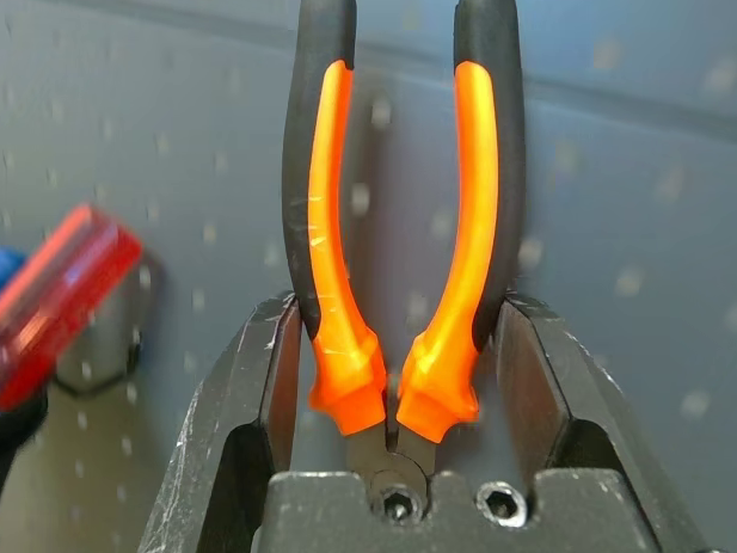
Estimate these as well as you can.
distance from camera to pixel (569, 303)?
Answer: Maybe 128 mm.
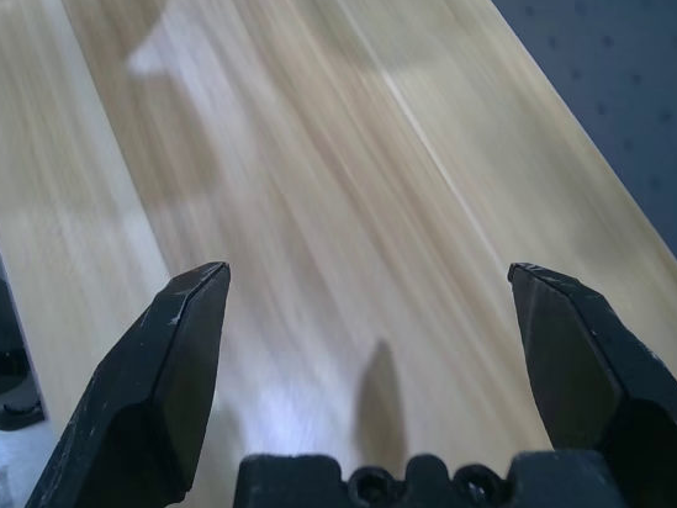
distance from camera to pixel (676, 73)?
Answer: Maybe 224 mm.
